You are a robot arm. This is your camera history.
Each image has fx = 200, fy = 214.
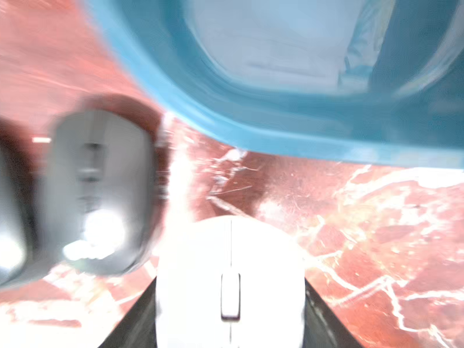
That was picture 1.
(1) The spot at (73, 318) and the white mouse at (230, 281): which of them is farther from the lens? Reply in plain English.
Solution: The spot at (73, 318) is more distant.
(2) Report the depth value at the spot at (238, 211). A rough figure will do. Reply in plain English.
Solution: About 0.13m from the camera.
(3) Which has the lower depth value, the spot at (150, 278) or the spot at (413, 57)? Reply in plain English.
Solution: The nearer one is the spot at (413, 57).
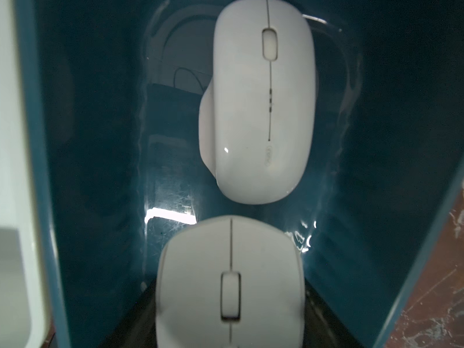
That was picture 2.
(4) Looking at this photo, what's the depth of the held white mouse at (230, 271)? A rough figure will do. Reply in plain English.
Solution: 0.07m.
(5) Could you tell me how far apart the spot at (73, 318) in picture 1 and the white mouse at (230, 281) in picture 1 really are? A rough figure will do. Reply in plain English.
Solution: Somewhere around 0.18m.
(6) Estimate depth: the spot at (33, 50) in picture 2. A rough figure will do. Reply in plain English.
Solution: I'd estimate 0.06m.
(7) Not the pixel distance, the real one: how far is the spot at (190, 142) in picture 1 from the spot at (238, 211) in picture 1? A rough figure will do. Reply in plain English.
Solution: Roughly 0.05m.
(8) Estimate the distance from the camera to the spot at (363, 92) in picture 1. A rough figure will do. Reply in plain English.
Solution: Approximately 0.11m.
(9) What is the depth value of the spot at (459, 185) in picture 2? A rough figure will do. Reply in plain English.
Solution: That's 0.08m.
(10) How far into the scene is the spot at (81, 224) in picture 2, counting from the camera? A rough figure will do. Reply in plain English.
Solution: Roughly 0.09m from the viewpoint.
